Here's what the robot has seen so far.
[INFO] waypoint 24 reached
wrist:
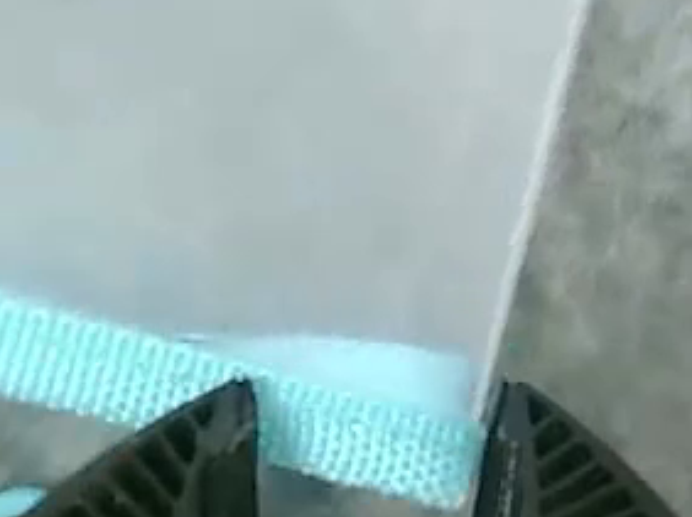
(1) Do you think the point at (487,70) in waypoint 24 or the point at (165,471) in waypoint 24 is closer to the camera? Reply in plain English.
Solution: The point at (165,471) in waypoint 24, I think.
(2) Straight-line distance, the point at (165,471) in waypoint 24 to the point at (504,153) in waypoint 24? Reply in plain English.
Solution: My estimate is 0.070 m.
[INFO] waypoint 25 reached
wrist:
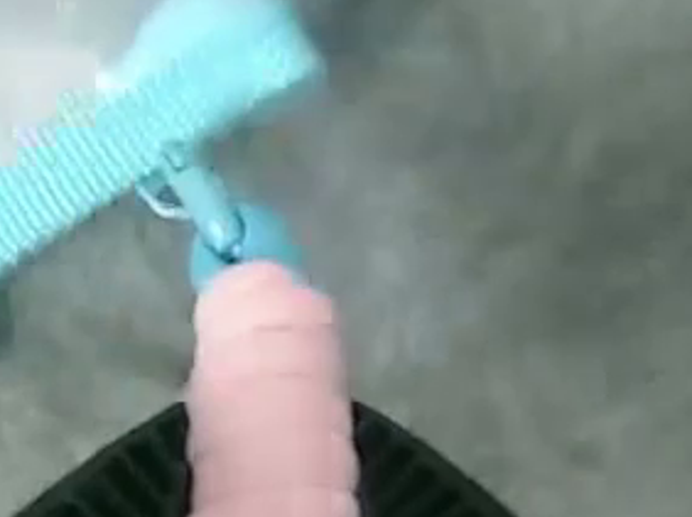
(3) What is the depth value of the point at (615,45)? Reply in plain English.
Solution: I'd say 0.177 m.
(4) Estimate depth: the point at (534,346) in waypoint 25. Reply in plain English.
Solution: That's 0.187 m.
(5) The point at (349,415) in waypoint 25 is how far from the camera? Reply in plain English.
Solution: 0.126 m or so.
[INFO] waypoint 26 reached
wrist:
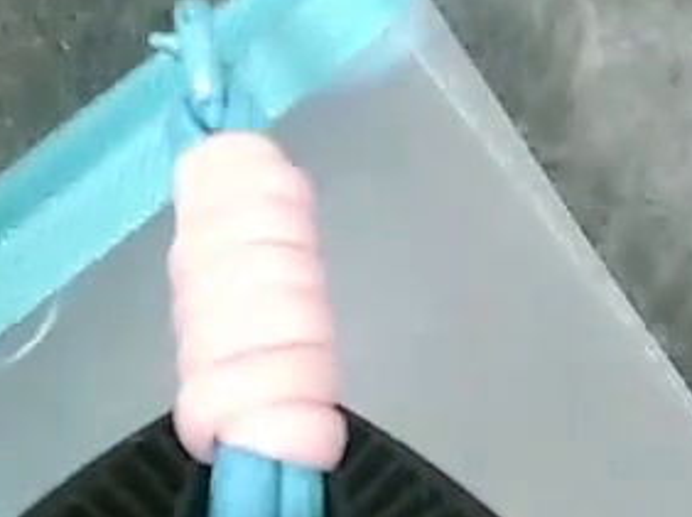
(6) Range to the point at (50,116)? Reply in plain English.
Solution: 0.216 m, roughly.
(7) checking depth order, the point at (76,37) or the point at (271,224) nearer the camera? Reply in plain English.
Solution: The point at (271,224), I think.
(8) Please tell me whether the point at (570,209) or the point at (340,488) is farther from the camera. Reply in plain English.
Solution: The point at (570,209) is further away.
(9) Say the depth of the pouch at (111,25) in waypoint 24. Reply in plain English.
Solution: About 0.148 m.
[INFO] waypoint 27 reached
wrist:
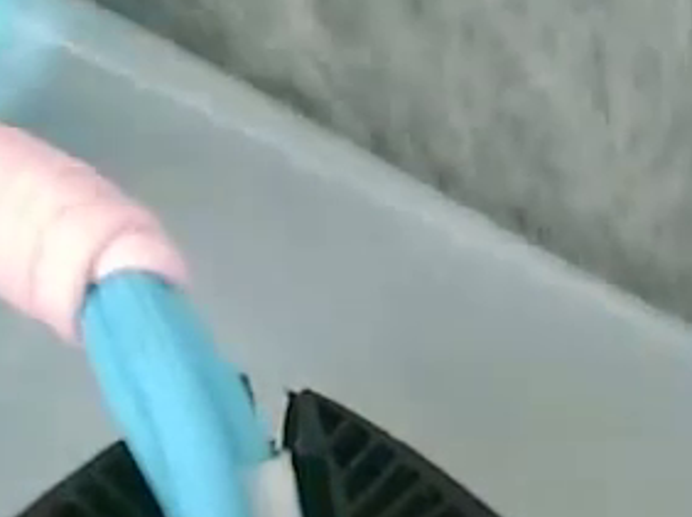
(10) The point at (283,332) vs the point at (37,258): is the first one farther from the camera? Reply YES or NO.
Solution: YES.
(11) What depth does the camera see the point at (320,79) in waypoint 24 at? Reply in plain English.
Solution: The depth is 0.153 m.
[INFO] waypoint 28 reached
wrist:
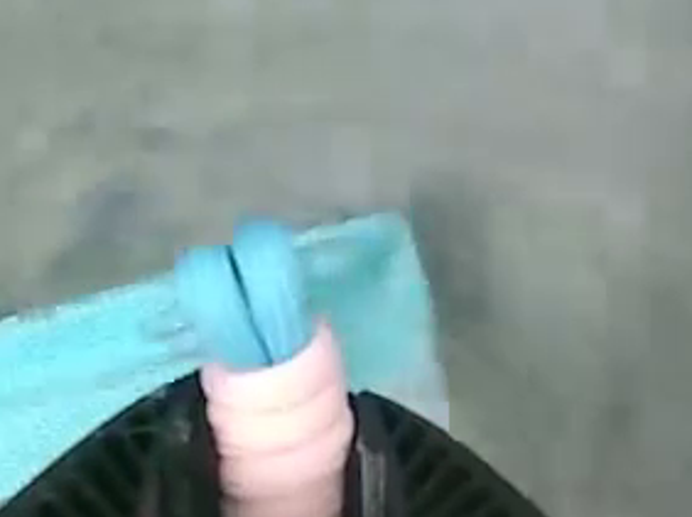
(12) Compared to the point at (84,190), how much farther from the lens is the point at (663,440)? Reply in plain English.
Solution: Looks like 0.035 m.
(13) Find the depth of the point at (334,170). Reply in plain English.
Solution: Depth: 0.191 m.
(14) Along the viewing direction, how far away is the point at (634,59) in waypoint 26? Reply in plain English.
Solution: I'd say 0.222 m.
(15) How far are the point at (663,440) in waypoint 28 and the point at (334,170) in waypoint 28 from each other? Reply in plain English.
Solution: The distance is about 0.087 m.
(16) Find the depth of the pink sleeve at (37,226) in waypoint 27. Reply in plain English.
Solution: 0.119 m.
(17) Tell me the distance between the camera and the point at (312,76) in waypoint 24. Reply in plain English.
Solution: Maybe 0.153 m.
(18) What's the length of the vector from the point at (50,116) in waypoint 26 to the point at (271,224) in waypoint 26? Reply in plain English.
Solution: Roughly 0.103 m.
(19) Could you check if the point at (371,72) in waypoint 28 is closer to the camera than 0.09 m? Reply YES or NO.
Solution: NO.
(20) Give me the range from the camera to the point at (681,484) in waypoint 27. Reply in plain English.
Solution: Looks like 0.207 m.
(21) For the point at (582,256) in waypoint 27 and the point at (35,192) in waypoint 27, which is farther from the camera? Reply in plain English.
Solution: the point at (582,256) in waypoint 27
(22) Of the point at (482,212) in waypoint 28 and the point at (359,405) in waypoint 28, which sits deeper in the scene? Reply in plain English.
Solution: The point at (482,212) in waypoint 28 is farther.
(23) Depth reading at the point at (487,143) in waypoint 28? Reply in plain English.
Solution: It's about 0.194 m away.
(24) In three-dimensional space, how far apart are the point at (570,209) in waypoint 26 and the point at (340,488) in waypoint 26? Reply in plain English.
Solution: Roughly 0.126 m.
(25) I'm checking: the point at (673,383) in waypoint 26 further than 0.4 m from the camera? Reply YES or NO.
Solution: NO.
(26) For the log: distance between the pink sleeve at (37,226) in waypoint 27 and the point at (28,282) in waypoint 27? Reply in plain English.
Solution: Around 0.006 m.
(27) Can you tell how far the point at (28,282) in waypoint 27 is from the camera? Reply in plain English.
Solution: The camera is 0.119 m from the point at (28,282) in waypoint 27.
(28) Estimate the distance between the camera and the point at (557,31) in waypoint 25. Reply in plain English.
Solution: About 0.176 m.
